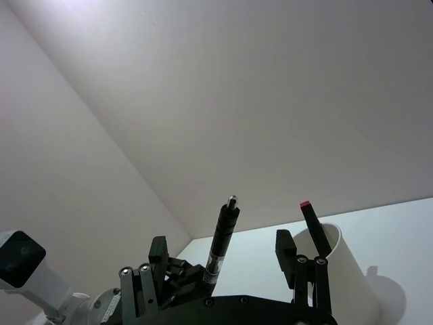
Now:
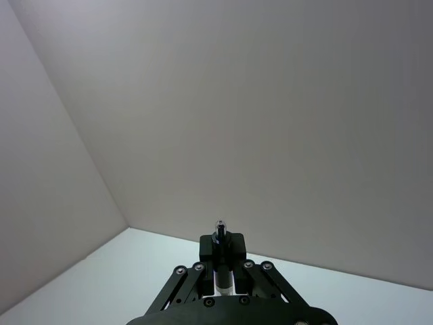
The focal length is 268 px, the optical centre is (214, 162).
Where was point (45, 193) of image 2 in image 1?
[119, 219]
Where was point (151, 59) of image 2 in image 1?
[182, 83]
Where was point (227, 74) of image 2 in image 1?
[242, 73]
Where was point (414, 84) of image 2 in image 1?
[379, 31]
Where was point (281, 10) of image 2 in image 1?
[269, 14]
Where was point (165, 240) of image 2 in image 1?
hidden
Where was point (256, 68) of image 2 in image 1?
[262, 61]
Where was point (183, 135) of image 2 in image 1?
[219, 136]
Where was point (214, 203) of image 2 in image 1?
[259, 186]
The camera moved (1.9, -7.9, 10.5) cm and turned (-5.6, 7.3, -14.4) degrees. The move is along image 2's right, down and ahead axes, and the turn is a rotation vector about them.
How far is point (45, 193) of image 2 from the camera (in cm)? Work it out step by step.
Same point in image 1: (119, 219)
Lens distortion: small
Without the rotation = (119, 219) rotated by (5.6, -7.3, 14.4) degrees = (72, 164)
Disparity in y = 164 - 193 = -29 px
Pixels from centre = 164 - 162 = 2 px
Depth = (focal length × move down - pixels from centre × move ahead) / disparity = (268 × (-7.9) - 2 × 10.5) / (-29) = (-2117.2 - 21) / (-29) = -2138.2 / (-29) = 73.7 cm
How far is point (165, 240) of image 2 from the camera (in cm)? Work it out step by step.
Same point in image 1: hidden, so can't triangulate
Depth by eye ≈ 74.9 cm
